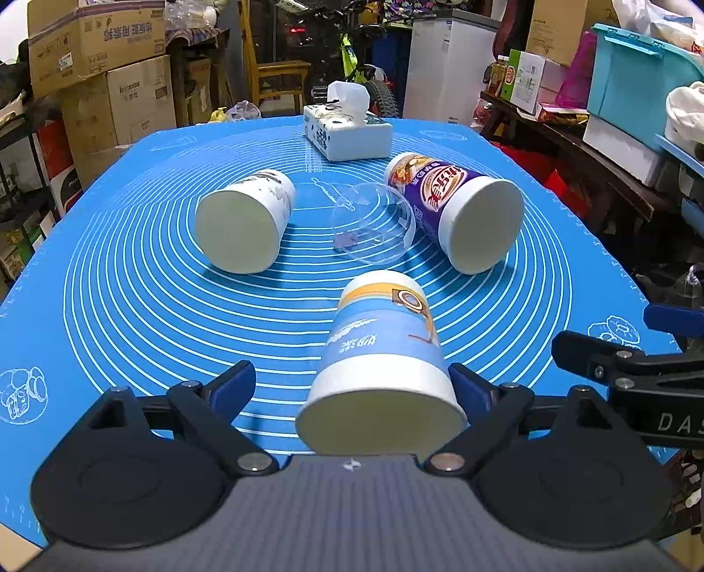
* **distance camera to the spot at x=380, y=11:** 1552 mm
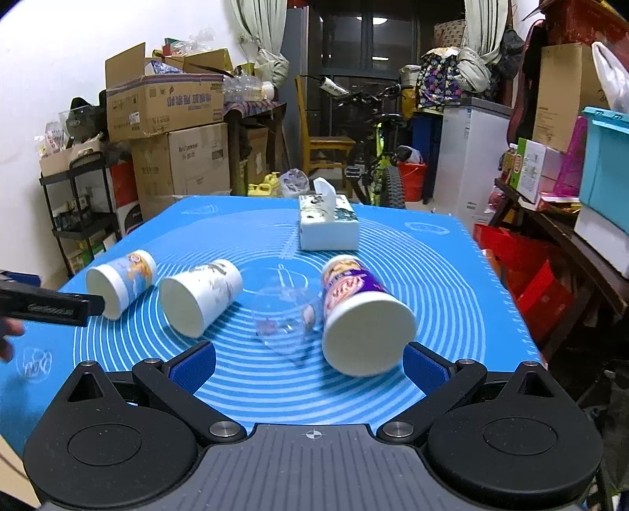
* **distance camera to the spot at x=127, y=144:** 1008 mm
